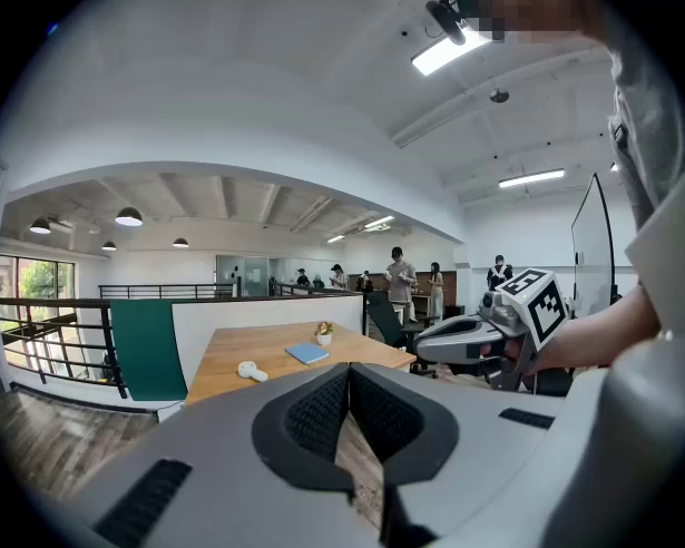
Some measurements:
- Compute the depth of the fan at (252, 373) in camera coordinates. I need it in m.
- The camera is 0.558 meters from the fan at (252, 373).
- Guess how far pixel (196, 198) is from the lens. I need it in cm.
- It's about 394.1 centimeters away.
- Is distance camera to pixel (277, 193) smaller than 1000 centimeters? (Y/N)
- Y
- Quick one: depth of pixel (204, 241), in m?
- 5.173 meters from the camera.
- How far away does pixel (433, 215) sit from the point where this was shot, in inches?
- Depth: 112.3 inches.
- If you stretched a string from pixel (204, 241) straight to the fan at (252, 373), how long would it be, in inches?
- Best guess: 268.3 inches.
